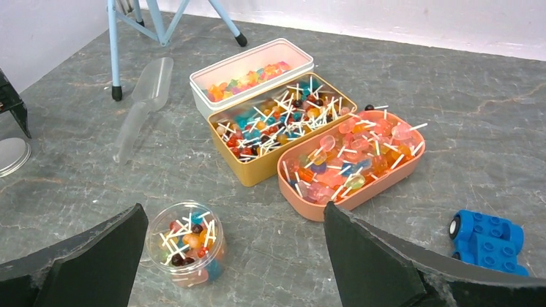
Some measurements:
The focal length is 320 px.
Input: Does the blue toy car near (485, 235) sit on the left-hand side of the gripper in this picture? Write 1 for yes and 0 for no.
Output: 0
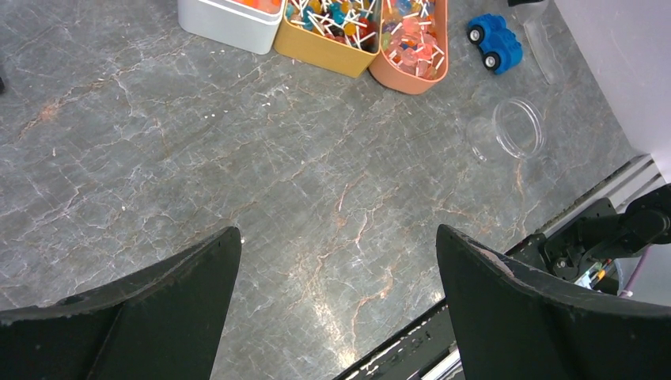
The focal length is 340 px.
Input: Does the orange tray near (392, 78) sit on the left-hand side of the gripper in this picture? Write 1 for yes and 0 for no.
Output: 0
